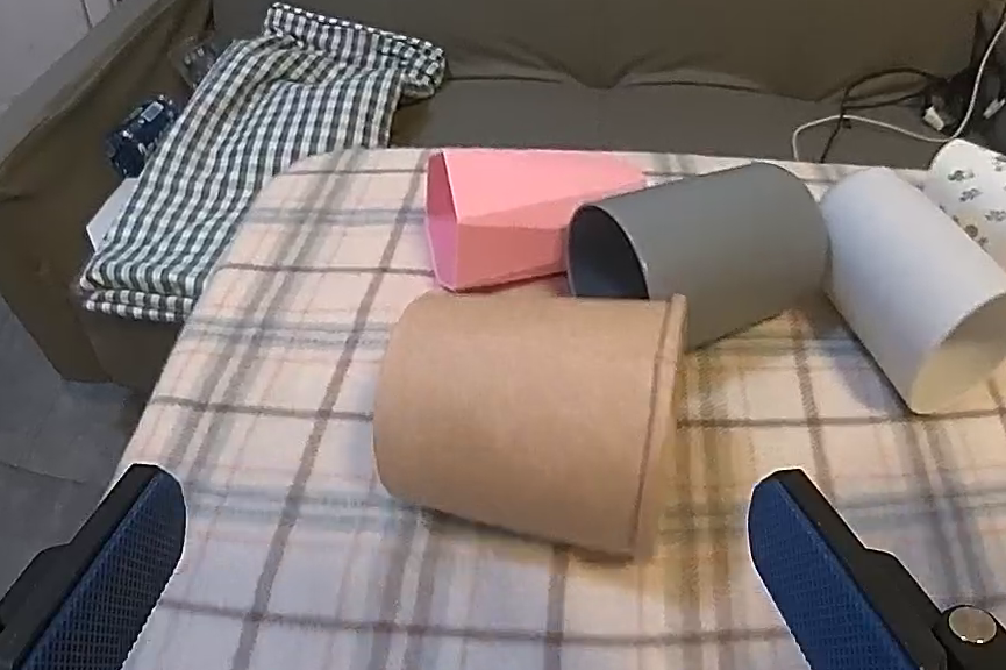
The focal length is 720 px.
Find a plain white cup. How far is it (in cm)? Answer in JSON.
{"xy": [917, 286], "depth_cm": 24.7}
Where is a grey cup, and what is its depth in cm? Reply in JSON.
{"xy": [707, 246], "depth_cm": 26.5}
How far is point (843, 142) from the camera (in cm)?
81.0
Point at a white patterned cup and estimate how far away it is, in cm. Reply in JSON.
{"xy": [1004, 205], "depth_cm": 29.8}
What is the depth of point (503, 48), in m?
0.959
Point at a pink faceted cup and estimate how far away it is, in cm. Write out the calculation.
Pixel: (521, 213)
Edge pixels: (536, 149), (536, 279)
Size in the image = 279 − 149 = 130 px
True size ≈ 5.9 cm
Distance from the camera = focal length × true size / size in the image = 720 × 5.9 / 130 = 32.7 cm
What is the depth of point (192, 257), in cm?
66.2
